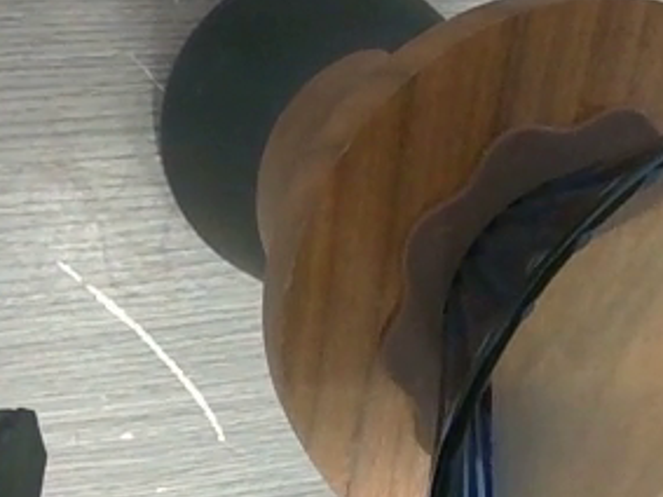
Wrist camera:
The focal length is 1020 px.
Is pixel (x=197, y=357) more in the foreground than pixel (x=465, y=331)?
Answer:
No
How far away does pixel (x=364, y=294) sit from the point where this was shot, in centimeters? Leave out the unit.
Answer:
15.7
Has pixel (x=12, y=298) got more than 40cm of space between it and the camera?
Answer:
No
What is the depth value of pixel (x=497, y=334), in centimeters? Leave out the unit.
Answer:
10.5
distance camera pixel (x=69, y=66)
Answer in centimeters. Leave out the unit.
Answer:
27.2
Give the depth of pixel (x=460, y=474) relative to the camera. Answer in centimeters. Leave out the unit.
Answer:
11.2
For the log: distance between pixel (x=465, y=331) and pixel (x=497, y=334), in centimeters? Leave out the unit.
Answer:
3.5
